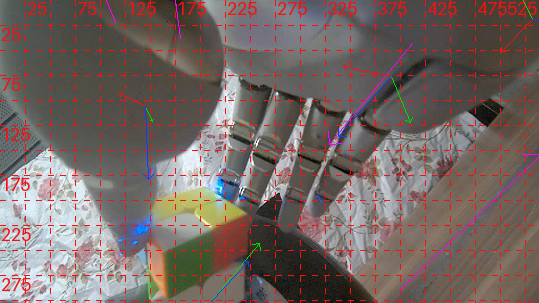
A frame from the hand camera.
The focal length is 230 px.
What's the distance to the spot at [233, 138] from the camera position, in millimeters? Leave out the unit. 128
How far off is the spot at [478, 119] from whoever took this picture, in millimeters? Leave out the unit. 603
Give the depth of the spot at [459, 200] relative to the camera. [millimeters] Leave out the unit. 388
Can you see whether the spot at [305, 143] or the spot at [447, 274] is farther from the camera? spot at [447, 274]
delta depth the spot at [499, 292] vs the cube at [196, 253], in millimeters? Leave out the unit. 84
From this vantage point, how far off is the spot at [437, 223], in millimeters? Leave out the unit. 387
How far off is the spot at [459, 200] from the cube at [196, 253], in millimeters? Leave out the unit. 448
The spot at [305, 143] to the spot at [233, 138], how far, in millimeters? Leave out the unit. 40
